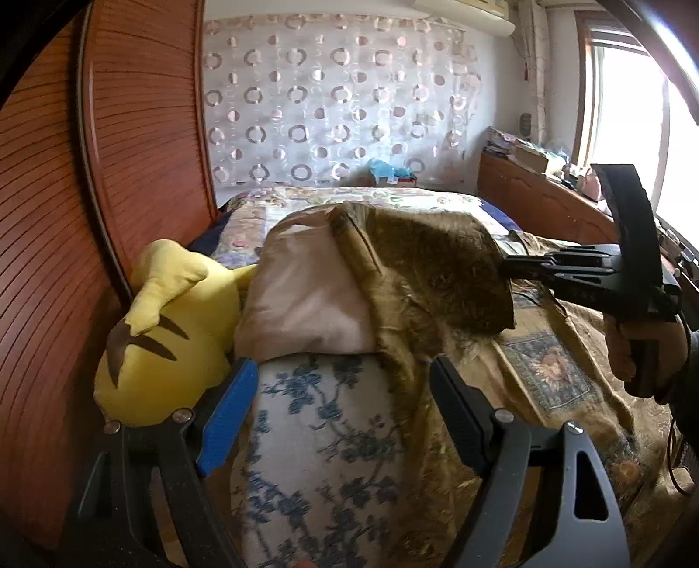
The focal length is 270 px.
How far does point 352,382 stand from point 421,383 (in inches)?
2.05

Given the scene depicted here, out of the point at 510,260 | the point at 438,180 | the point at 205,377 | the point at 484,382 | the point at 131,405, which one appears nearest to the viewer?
the point at 484,382

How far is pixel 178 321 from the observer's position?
1.241 feet

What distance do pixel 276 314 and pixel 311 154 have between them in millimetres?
1899

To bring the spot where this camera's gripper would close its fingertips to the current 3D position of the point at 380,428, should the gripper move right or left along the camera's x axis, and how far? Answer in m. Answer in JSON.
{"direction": "right", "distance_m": 0.026}

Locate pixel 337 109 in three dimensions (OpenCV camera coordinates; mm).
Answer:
(-32, -1321, 1614)

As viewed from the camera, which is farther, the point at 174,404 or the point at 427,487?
the point at 174,404

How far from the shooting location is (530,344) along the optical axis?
0.223m

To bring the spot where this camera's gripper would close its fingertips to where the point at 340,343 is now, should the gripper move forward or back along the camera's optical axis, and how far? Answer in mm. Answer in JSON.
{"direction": "forward", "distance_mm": 75}

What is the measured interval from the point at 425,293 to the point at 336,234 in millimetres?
116

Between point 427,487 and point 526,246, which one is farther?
point 526,246

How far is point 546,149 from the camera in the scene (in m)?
1.432

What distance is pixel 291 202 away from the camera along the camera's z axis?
1.192 m

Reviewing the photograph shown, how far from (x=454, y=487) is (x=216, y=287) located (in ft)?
1.514

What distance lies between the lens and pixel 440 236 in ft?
0.838

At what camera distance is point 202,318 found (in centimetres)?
41.6

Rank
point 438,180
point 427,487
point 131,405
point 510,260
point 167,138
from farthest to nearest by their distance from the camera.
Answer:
point 438,180
point 167,138
point 131,405
point 510,260
point 427,487

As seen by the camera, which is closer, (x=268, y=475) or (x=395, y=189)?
(x=268, y=475)

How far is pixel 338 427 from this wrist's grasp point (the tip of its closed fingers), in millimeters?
67

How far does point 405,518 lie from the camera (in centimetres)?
11.6

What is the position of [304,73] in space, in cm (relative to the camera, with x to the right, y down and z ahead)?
(-26.2, -153.7, 140.7)

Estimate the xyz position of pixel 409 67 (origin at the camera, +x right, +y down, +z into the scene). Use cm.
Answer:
(49.2, -167.2, 142.5)

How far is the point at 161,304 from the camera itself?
1.167 feet

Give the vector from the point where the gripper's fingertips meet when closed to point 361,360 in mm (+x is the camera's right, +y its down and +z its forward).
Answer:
(15, 18, 81)

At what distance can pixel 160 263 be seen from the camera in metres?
0.374

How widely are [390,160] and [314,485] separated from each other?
215.5 cm

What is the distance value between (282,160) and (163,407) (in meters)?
1.898
